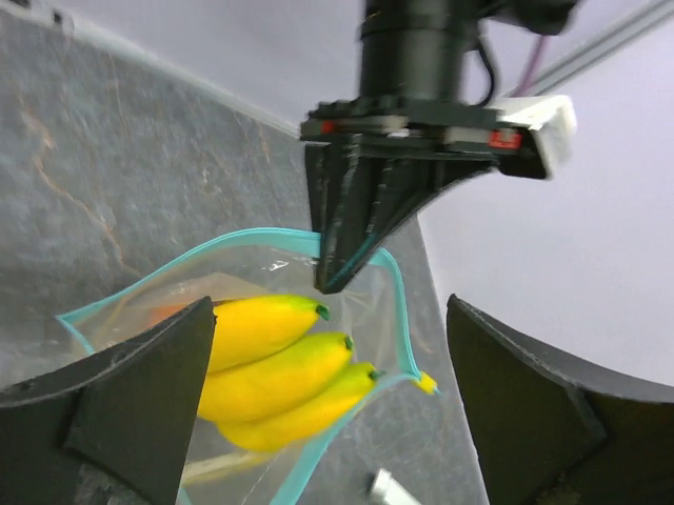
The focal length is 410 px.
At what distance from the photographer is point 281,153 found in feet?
2.054

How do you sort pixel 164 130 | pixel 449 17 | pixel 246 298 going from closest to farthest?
pixel 449 17 < pixel 246 298 < pixel 164 130

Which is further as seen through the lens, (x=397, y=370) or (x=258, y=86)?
(x=258, y=86)

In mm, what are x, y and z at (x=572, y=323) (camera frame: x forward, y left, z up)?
(632, -368, -109)

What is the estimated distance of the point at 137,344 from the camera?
10.2cm

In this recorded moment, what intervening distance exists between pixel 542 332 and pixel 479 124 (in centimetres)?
55.7

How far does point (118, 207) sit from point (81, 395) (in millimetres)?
388

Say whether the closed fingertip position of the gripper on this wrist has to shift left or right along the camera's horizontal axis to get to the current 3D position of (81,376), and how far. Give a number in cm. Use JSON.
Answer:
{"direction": "left", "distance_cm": 4.9}

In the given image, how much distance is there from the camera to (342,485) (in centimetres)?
47.5

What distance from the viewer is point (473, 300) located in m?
0.753

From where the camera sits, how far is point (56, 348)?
1.086 feet

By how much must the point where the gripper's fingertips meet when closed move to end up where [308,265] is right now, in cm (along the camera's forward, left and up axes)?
(7.6, 1.3, 1.4)

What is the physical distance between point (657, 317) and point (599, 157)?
10.13 inches

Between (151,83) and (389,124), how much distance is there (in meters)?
0.434

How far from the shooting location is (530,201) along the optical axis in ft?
2.339

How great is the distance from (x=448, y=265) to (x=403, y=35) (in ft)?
2.130

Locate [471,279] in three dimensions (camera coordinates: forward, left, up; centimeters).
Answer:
(76.4, -25.3, -4.8)

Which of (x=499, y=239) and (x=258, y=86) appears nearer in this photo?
(x=258, y=86)

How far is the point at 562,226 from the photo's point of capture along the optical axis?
0.668 m

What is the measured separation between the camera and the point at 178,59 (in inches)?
22.58

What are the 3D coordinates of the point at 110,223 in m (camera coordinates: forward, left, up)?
(0.400, 0.220, 0.029)

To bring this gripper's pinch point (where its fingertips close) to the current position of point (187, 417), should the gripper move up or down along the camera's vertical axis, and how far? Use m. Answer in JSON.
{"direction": "down", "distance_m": 0.028}

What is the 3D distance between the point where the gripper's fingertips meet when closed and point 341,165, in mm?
79

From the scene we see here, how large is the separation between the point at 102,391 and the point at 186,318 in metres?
0.047

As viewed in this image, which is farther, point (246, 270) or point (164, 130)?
point (164, 130)

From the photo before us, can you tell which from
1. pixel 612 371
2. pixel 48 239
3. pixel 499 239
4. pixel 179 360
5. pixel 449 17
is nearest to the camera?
pixel 612 371

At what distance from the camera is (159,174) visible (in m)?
0.461
